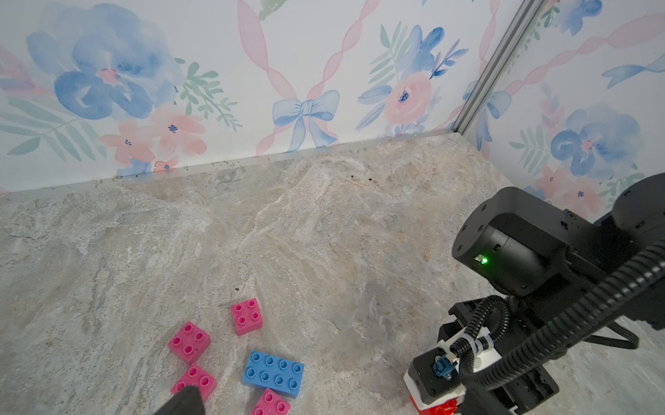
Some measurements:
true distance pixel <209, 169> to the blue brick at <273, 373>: 349 mm.
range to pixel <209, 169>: 521 mm.
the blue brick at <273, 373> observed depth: 312 mm.
